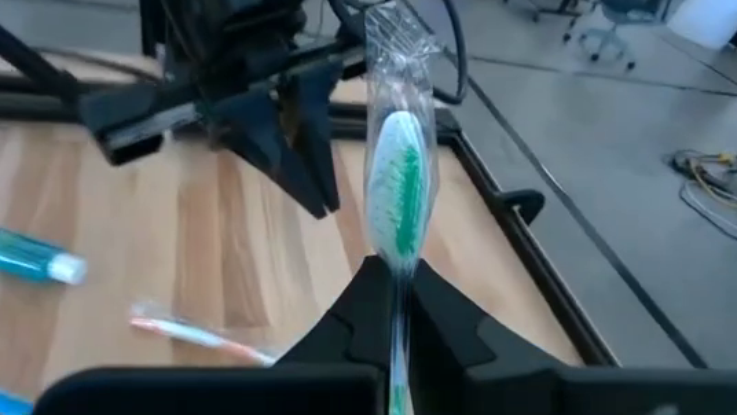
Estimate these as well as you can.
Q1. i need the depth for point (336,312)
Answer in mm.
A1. Point (336,312) sits about 75 millimetres away.

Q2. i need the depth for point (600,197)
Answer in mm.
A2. Point (600,197) sits about 2428 millimetres away.

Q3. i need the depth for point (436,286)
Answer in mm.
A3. Point (436,286) sits about 88 millimetres away.

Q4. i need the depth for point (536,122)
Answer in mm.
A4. Point (536,122) sits about 2881 millimetres away.

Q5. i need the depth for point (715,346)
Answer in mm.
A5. Point (715,346) sits about 1830 millimetres away.

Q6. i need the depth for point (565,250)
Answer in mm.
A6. Point (565,250) sits about 2021 millimetres away.

